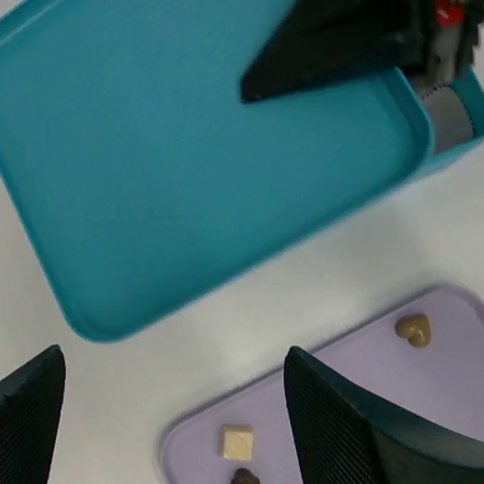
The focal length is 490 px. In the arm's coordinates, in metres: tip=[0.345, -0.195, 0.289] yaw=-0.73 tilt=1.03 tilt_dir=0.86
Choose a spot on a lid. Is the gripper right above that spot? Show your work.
Lid: pixel (154, 186)
Going straight down, the gripper lands at: (186, 370)
Offset right in the picture ≈ -0.013 m
Offset up in the picture ≈ 0.090 m
Picture right, in the arm's axes = (cos(yaw), sin(yaw)) = (cos(-0.73), sin(-0.73)) = (0.745, -0.667)
Picture up, in the arm's axes = (-sin(yaw), cos(yaw)) = (0.667, 0.745)
Move = offset right * picture right + offset up * picture up = -0.013 * (0.745, -0.667) + 0.090 * (0.667, 0.745) = (0.050, 0.076) m
Target = tip + move = (0.345, -0.195) + (0.050, 0.076) = (0.395, -0.119) m
Distance to move = sqrt(0.050^2 + 0.076^2) = 0.091 m
Lined up (within 0.02 m)? 0.091 >= 0.02, so no
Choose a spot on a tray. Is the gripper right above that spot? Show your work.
Tray: pixel (464, 382)
Going straight down, the gripper lands at: (186, 370)
Offset right in the picture ≈ 0.237 m
Offset up in the picture ≈ -0.011 m
Picture right, in the arm's axes = (cos(yaw), sin(yaw)) = (cos(-0.73), sin(-0.73)) = (0.745, -0.667)
Picture up, in the arm's axes = (-sin(yaw), cos(yaw)) = (0.667, 0.745)
Move = offset right * picture right + offset up * picture up = 0.237 * (0.745, -0.667) + (-0.011) * (0.667, 0.745) = (0.169, -0.166) m
Target = tip + move = (0.345, -0.195) + (0.169, -0.166) = (0.514, -0.361) m
Distance to move = sqrt(0.169^2 + (-0.166)^2) = 0.237 m
Lined up (within 0.02 m)? 0.237 >= 0.02, so no
